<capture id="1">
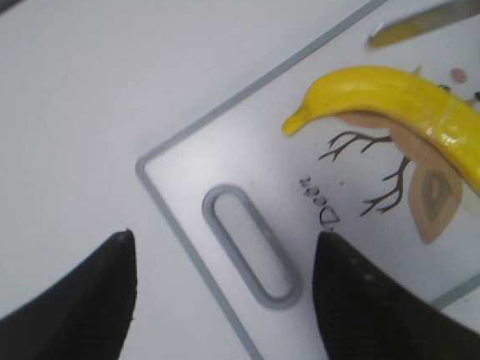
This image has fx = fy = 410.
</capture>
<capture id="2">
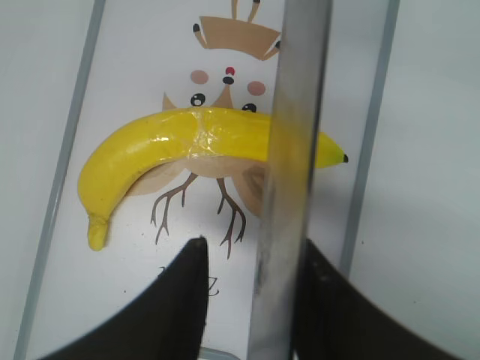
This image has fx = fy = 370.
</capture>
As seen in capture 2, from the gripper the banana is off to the left.
